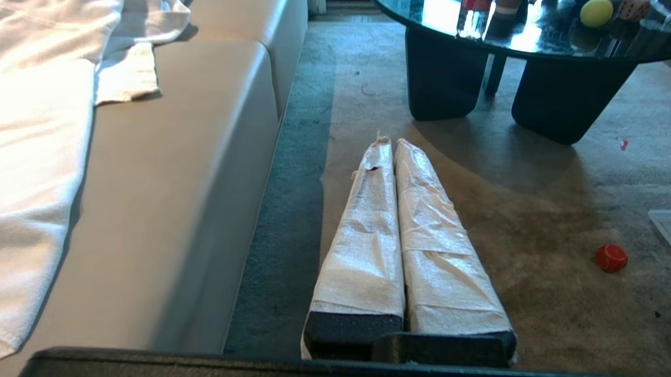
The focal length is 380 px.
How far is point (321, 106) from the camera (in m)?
1.446
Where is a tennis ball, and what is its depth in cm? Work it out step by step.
Pixel: (597, 11)
Edges: (590, 0), (602, 25)
Size in the image = sqrt((602 - 590)**2 + (25 - 0)**2) = 28 px
Actual size ~ 6.7 cm
Distance = focal length * actual size / size in the image = 380 * 6.7 / 28 = 90.9 cm
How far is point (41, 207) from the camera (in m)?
0.430
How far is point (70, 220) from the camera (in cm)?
44.8
